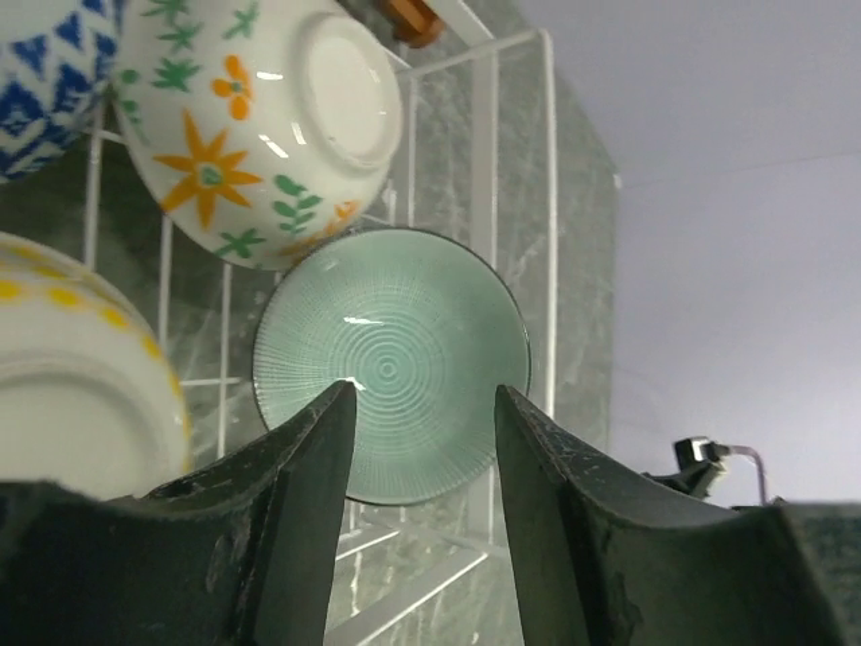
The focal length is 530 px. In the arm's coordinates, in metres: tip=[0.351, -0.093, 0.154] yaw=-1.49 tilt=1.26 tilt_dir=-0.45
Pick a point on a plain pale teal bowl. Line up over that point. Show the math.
Plain pale teal bowl: at (398, 312)
Where the gripper would land: (156, 386)
Gap right in the image ≈ 0.048 m
Gap up in the image ≈ 0.030 m
Image right, in the arm's axes = (cos(yaw), sin(yaw)) = (cos(-1.49), sin(-1.49)) = (0.081, -0.997)
Image up, in the arm's axes = (-sin(yaw), cos(yaw)) = (0.997, 0.081)
Move = gap right × image right + gap up × image up = 0.048 × (0.081, -0.997) + 0.030 × (0.997, 0.081) = (0.034, -0.045) m
Goal = tip + move = (0.351, -0.093) + (0.034, -0.045) = (0.385, -0.138) m
Length of the move = √(0.034² + (-0.045)²) = 0.056 m
Lined up before the move (within 0.02 m)? 0.056 ≥ 0.02, so no
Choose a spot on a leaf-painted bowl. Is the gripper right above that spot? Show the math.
Leaf-painted bowl: at (258, 106)
Where the gripper would land: (156, 386)
Gap right in the image ≈ -0.020 m, ignoring height (the point only appears right of the landing spot because of the viewpoint)
Gap up in the image ≈ 0.093 m
Image right, in the arm's axes = (cos(yaw), sin(yaw)) = (cos(-1.49), sin(-1.49)) = (0.081, -0.997)
Image up, in the arm's axes = (-sin(yaw), cos(yaw)) = (0.997, 0.081)
Move = gap right × image right + gap up × image up = -0.020 × (0.081, -0.997) + 0.093 × (0.997, 0.081) = (0.091, 0.027) m
Goal = tip + move = (0.351, -0.093) + (0.091, 0.027) = (0.442, -0.066) m
Length of the move = √(0.091² + 0.027²) = 0.095 m
Lined up (within 0.02 m)? 0.095 ≥ 0.02, so no
